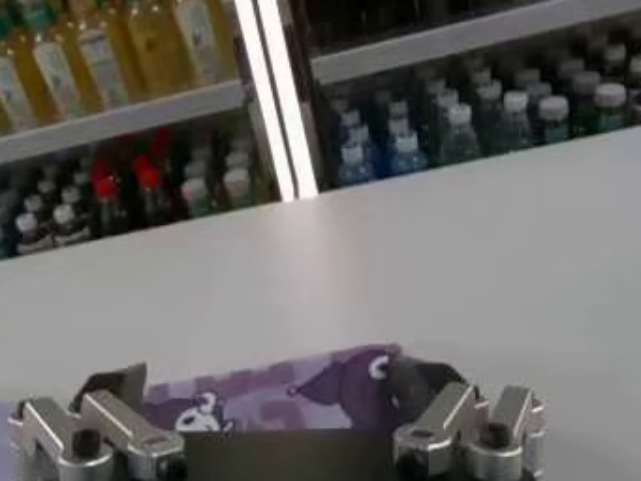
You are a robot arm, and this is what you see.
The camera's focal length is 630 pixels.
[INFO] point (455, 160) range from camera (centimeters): 95.8
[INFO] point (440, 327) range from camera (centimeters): 27.6
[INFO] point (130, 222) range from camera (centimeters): 95.6
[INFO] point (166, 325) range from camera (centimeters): 31.1
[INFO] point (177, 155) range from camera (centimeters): 106.2
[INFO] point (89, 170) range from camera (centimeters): 109.7
